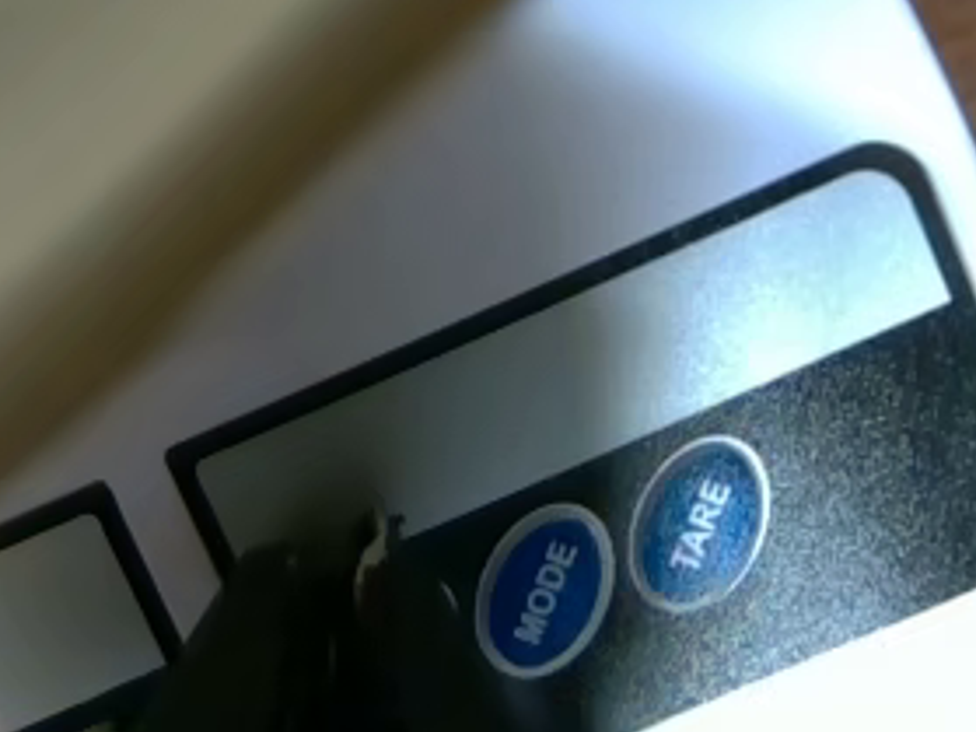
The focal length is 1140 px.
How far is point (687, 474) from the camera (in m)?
0.10
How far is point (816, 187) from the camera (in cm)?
9.5
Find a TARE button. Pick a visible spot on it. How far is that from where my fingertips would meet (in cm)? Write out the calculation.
Where the fingertips would meet: pixel (325, 617), depth ≈ 9.5 cm
TARE button: pixel (704, 499), depth ≈ 9.6 cm
Forward = object depth − fingertip depth = 9.6 − 9.5 = 0.1 cm
Right of the fingertips ≈ 3.2 cm
Down from the fingertips ≈ -1.0 cm
Straight-line distance = √(forward² + right² + down²) = √(0.1² + 3.2² + (-1.0)²) = 3.4 cm
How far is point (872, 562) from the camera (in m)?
0.10
